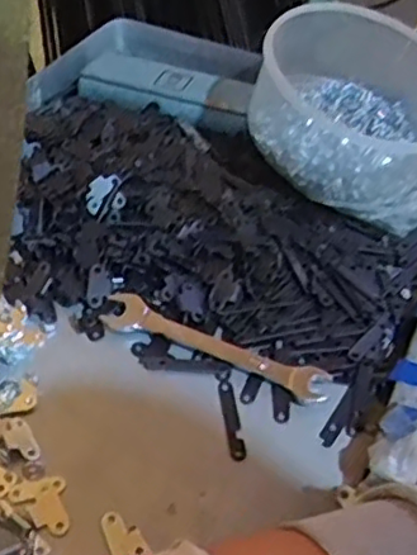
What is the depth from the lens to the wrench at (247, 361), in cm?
45.9
